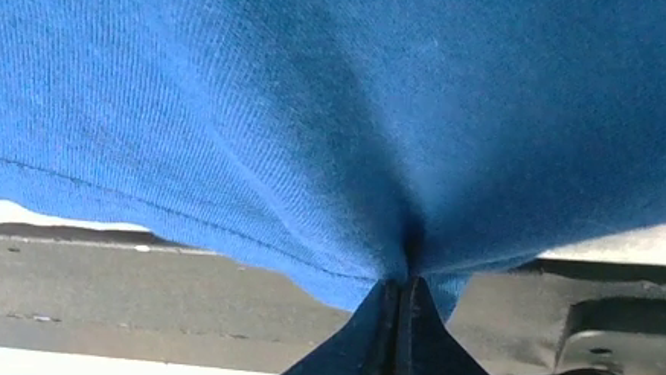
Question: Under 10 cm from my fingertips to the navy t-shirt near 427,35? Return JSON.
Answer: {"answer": true}

